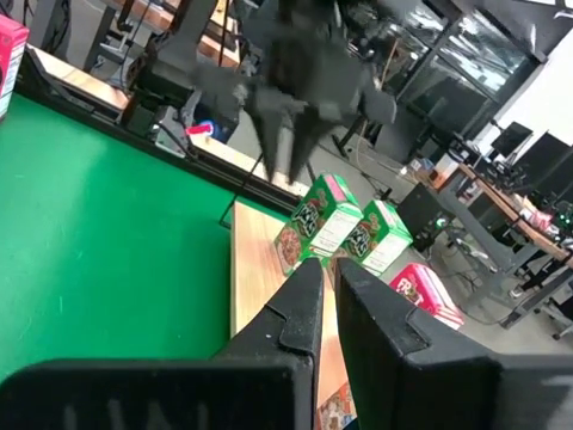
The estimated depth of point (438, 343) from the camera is 0.06 m.
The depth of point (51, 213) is 0.42 m.
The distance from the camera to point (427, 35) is 4.56 m.
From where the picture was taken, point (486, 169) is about 3.66 m away.
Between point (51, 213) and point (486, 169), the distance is 3.91 m.
